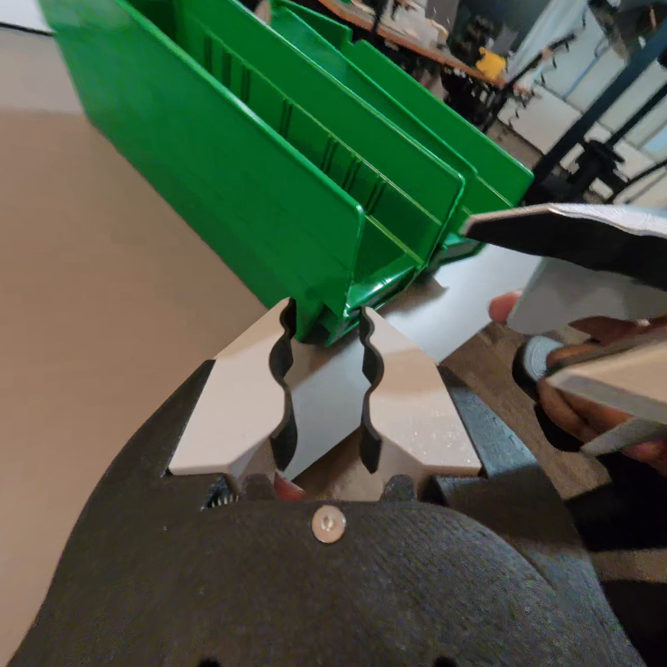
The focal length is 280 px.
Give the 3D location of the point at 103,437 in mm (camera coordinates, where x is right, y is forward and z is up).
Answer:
(-98, 119, -44)

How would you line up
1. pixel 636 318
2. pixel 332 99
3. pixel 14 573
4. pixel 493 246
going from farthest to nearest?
pixel 493 246 → pixel 332 99 → pixel 636 318 → pixel 14 573

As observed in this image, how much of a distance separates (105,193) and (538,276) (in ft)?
0.862

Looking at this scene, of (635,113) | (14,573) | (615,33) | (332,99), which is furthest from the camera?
(635,113)

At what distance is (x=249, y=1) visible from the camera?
1820mm

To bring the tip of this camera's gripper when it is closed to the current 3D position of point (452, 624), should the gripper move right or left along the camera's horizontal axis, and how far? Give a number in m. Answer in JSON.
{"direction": "right", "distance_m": 0.017}

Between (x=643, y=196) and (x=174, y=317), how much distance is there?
529.5 cm

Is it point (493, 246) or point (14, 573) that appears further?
point (493, 246)

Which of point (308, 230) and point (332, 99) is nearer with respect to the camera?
point (308, 230)

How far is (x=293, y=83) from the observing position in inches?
7.52

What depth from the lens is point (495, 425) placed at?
0.073 metres

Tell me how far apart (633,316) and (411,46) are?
2819 millimetres

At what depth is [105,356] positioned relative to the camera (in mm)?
136

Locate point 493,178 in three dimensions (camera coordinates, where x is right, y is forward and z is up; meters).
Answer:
(0.147, 0.257, 0.142)

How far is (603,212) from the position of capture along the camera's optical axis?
9.2 cm

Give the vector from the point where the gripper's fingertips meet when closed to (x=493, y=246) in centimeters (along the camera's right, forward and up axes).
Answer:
(21.9, 23.2, 10.5)

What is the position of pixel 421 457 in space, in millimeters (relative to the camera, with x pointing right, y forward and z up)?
(20, 65, -29)

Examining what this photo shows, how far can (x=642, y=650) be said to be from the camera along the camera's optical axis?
12.4cm

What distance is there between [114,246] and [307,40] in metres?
0.240

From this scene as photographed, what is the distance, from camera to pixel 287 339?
0.345ft

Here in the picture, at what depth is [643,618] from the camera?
5.02 inches

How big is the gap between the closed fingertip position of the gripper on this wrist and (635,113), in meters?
2.701

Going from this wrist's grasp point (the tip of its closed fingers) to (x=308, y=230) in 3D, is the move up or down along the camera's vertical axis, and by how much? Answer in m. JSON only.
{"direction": "up", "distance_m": 0.031}

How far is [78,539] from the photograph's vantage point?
51mm

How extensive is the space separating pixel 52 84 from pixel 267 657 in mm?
394

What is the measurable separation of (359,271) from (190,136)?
0.129 meters

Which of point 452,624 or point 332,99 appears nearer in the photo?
point 452,624
